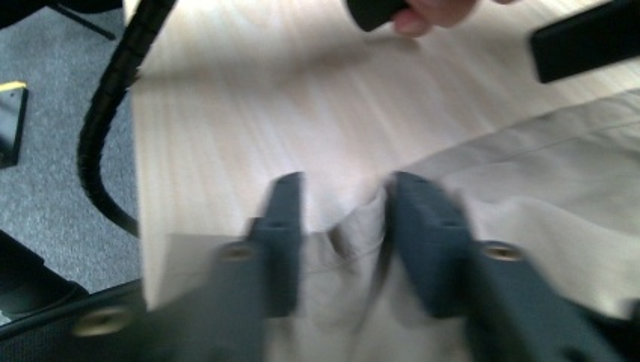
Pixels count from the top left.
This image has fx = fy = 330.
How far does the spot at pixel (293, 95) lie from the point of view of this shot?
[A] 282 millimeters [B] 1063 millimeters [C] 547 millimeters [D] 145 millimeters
D
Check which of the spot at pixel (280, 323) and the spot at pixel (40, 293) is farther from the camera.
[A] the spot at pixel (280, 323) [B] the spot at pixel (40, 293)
B
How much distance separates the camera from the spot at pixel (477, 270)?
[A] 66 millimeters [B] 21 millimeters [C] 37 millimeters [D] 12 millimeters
A
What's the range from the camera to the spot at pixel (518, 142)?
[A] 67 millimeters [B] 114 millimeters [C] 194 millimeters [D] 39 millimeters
B
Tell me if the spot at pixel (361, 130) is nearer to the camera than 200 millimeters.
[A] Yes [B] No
A
